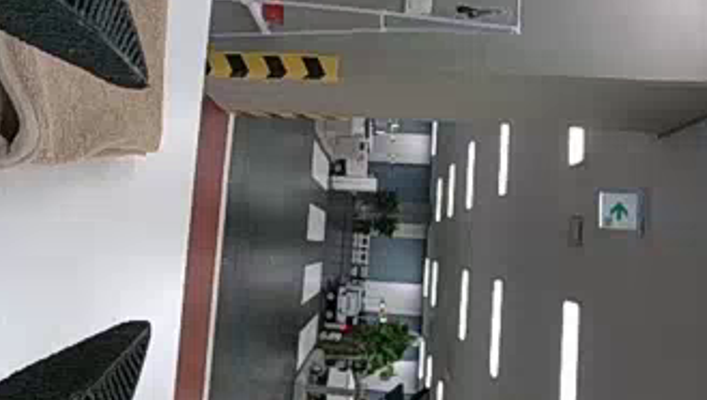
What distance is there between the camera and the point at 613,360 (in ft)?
10.501

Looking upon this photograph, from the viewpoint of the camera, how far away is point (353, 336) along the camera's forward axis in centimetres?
916.3

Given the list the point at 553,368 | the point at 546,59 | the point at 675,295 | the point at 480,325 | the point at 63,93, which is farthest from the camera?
the point at 480,325

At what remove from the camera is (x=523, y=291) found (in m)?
5.343

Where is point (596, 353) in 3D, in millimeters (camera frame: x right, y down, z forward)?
(1771, 1126, 3461)

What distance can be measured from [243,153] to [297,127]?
213.0 cm

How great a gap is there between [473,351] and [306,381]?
9.095ft

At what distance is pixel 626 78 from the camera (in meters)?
2.098

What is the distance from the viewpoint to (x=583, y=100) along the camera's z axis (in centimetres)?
236.3

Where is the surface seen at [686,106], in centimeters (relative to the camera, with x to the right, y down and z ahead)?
(163.6, -45.9, 235.0)

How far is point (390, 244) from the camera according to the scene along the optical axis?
1281.0 cm

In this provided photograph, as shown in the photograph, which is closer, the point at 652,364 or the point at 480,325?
the point at 652,364

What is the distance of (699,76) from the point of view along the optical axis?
2.078 meters

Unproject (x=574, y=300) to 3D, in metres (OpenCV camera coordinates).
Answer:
(1.822, 0.827, 3.910)

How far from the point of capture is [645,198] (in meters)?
2.962

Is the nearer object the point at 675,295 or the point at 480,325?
the point at 675,295

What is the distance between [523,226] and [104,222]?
218.84 inches

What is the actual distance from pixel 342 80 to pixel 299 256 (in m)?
4.227

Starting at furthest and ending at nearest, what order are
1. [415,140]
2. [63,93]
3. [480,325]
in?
[415,140]
[480,325]
[63,93]

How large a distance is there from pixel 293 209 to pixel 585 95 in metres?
3.871

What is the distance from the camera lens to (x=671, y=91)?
7.177ft

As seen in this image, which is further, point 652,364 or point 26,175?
point 652,364

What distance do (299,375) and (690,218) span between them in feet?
17.643
